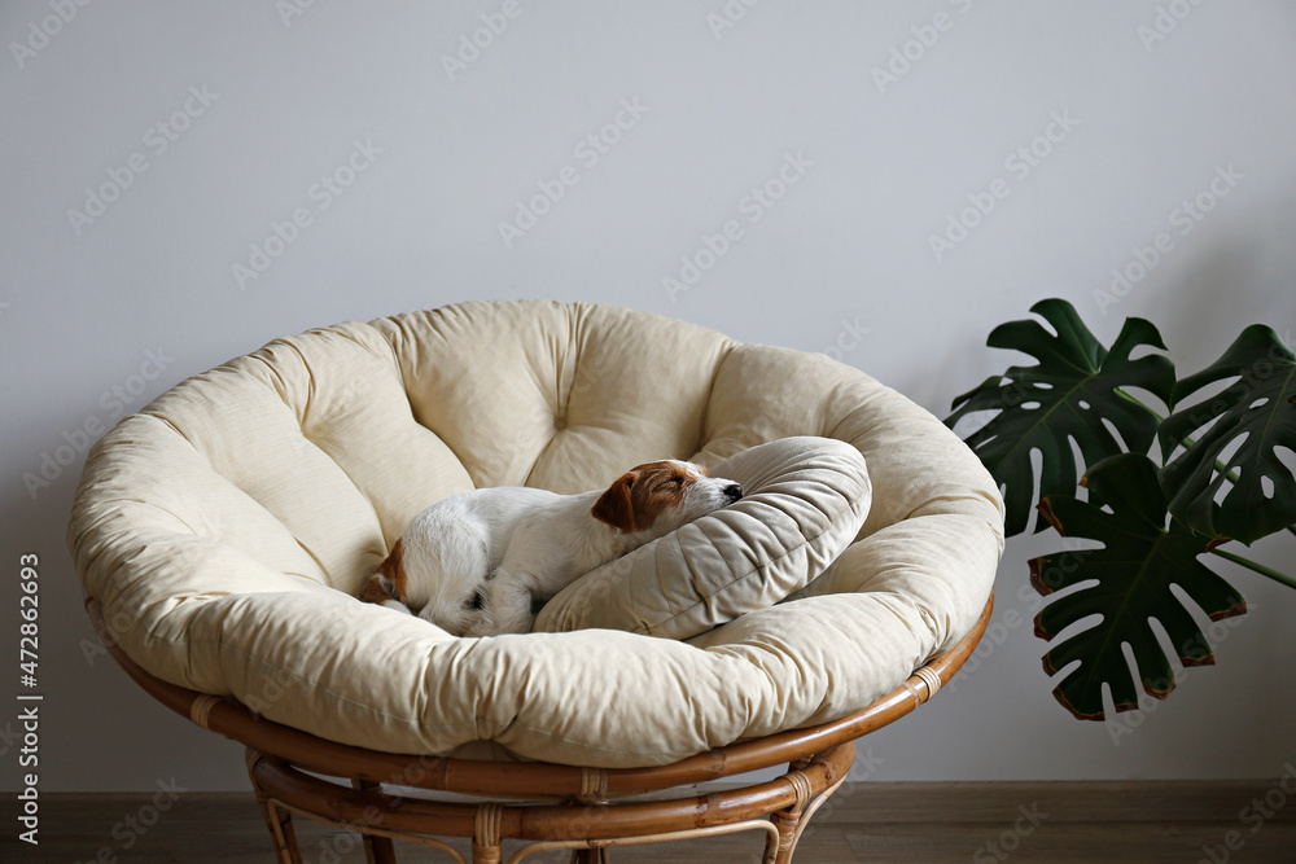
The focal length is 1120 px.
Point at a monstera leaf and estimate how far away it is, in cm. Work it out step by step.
Position in the image: (1124, 588)
Endpoints: (1119, 710), (1132, 454)
Size in the image = √((1132 − 1119)² + (710 − 454)²) = 256 px
Actual size ≈ 32.9 cm
Distance from the camera = focal length × actual size ÷ size in the image = 1120 × 32.9 ÷ 256 = 143.9 cm
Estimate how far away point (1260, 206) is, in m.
1.811
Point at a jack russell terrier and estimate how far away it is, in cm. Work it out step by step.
Position in the image: (533, 543)
Endpoints: (362, 597), (732, 481)
Size in the image = √((732 − 362)² + (597 − 481)²) = 388 px
Actual size ≈ 43.7 cm
Distance from the camera = focal length × actual size ÷ size in the image = 1120 × 43.7 ÷ 388 = 126.1 cm
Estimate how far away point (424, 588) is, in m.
1.277
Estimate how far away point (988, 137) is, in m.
1.793
